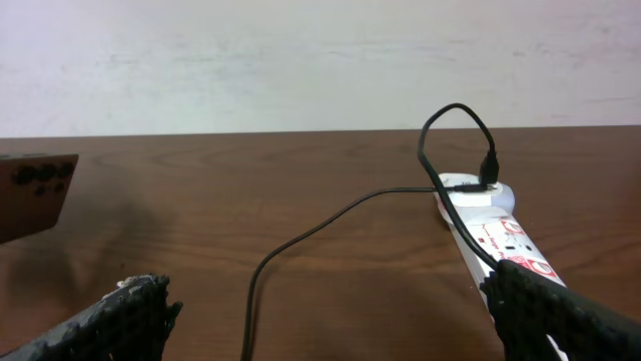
1. Given the point at 120,18 and the point at 551,262, return the one farther from the camera.
The point at 120,18.
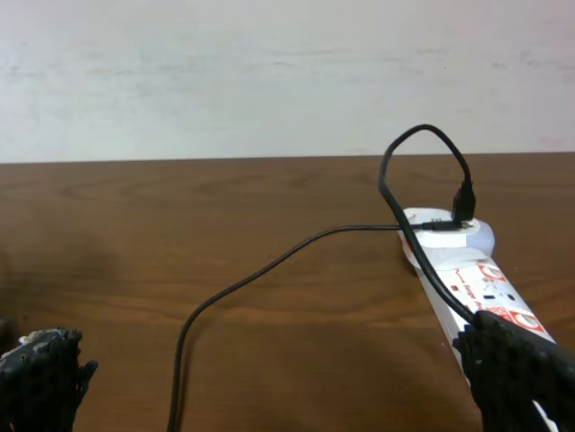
2. Given the point at 271,226 and the point at 516,172, return the one farther from the camera.
The point at 516,172.
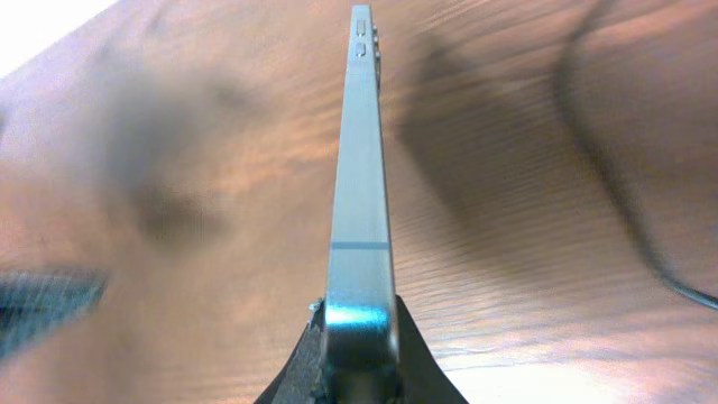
3. Given the point at 279,202 and the point at 86,301, return the one farther from the camera.
The point at 279,202.
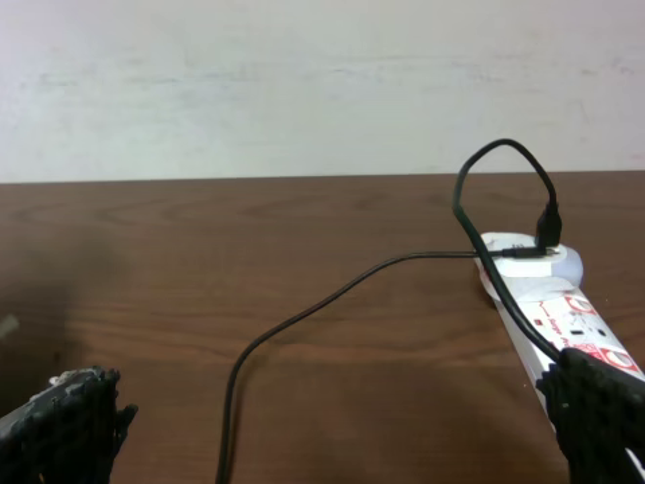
4. Given the point at 159,125 and the point at 160,270, return the one farther from the camera.
The point at 159,125.
